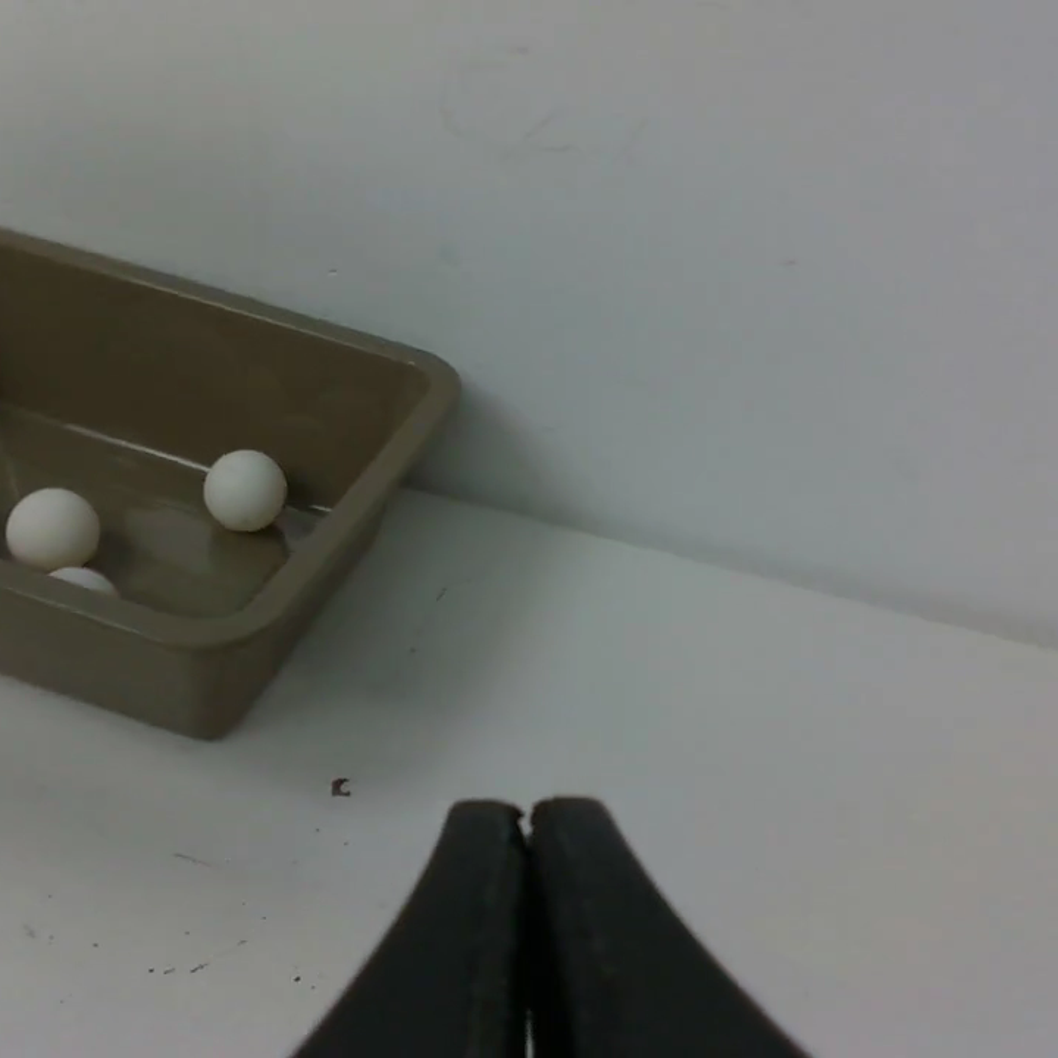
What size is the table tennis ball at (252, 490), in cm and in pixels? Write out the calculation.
Actual size: about 3.9 cm
Edges: (203, 490), (285, 490)
Apparent size = 285 - 203 = 82 px
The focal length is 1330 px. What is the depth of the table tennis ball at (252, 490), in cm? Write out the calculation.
Depth = focal length * actual size / apparent size = 1330 * 3.9 / 82 = 63.3 cm
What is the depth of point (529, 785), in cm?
55.2
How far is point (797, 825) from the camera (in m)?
0.548
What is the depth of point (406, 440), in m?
0.576
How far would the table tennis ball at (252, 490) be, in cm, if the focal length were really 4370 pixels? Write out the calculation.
Depth = focal length * actual size / apparent size = 4370 * 3.9 / 82 = 207.8 cm
